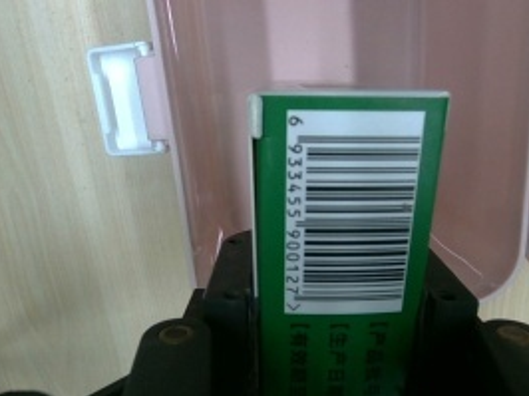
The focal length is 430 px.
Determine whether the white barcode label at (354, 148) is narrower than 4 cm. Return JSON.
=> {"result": true}
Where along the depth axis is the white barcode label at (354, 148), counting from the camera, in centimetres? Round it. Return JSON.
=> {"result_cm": 7}
